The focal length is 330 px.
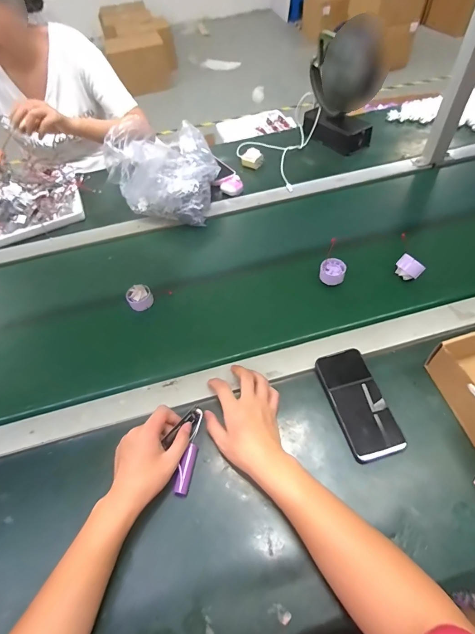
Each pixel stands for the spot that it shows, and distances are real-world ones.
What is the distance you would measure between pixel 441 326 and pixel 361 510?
33.1cm

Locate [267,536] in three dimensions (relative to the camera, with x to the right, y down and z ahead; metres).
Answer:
(0.038, 0.278, 0.426)

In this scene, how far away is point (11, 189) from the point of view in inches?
31.48

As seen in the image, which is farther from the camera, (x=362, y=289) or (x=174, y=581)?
(x=362, y=289)

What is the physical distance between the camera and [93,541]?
392 millimetres

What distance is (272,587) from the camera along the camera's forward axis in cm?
39.9

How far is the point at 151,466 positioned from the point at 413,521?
341 millimetres

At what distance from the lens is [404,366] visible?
0.541 metres

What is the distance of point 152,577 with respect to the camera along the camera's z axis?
0.414 m

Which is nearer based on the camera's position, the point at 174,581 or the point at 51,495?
the point at 174,581

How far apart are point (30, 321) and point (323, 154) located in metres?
0.845

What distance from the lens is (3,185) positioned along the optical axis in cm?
81.0

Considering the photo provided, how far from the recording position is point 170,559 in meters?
0.424

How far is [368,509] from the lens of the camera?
1.431 feet

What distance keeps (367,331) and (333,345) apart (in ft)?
0.226

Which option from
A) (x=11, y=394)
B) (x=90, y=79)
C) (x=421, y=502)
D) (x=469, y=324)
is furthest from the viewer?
(x=90, y=79)

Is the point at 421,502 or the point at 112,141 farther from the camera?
the point at 112,141

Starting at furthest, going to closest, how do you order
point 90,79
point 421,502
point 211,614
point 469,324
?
point 90,79
point 469,324
point 421,502
point 211,614

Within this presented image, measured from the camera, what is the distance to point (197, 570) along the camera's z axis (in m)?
0.416

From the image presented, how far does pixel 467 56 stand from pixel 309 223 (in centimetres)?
44.2

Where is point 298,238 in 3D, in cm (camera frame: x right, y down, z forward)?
(14.9, -19.2, 80.3)

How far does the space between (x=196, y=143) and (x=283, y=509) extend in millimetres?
790

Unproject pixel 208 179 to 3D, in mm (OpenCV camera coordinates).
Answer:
(-70, -336, 808)
